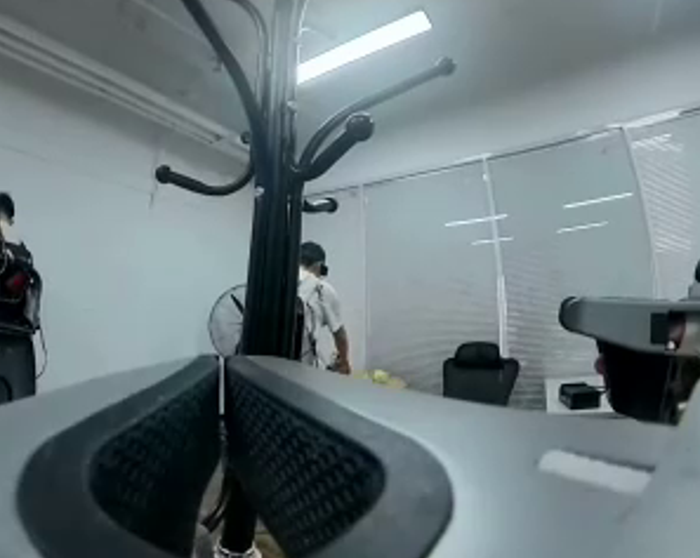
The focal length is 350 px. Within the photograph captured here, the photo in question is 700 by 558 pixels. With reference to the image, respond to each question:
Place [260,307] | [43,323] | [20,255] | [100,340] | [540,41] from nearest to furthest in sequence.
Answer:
[260,307]
[20,255]
[43,323]
[100,340]
[540,41]

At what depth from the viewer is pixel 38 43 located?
4.302 ft

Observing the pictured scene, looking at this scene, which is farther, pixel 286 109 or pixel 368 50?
pixel 368 50

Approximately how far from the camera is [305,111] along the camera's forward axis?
141.90 inches

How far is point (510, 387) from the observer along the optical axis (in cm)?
249.6

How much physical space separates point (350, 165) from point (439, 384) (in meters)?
2.123

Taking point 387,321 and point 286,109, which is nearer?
point 286,109

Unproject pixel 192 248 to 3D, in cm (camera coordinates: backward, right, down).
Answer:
(-317.9, -148.7, -25.2)

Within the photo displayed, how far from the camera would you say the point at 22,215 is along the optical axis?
5.784 ft

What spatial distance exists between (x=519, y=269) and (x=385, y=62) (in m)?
2.203

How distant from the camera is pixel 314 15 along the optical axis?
2617mm

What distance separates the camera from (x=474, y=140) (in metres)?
3.042

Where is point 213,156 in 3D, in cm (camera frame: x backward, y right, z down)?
(-344.1, -142.4, -129.5)

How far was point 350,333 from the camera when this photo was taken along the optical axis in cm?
327.5

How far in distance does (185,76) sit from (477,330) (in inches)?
132.77

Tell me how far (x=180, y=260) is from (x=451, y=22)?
3.340 metres

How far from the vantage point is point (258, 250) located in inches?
12.82

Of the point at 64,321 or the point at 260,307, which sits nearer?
the point at 260,307

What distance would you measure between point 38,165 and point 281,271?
9.014ft

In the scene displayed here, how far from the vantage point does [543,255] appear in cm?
275.8

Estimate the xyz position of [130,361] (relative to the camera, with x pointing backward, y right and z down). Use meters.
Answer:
(-2.616, -1.736, 0.780)

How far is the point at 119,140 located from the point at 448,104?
3.055 meters

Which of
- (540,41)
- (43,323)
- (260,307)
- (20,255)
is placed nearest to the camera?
(260,307)
